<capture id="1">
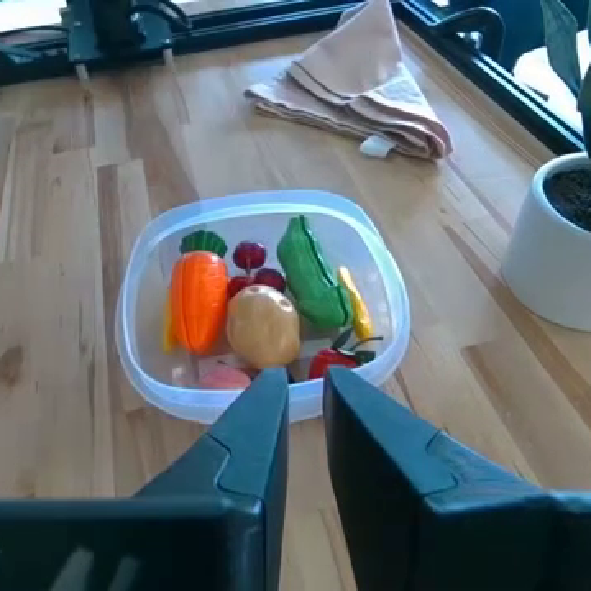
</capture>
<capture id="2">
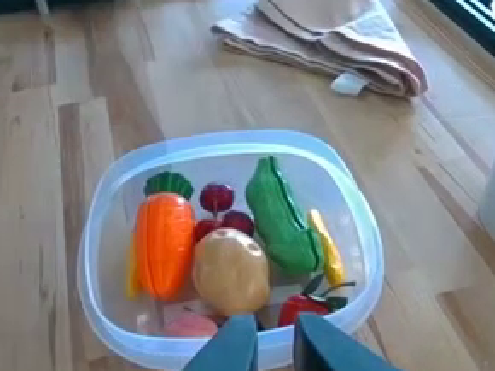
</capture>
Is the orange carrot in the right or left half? Left
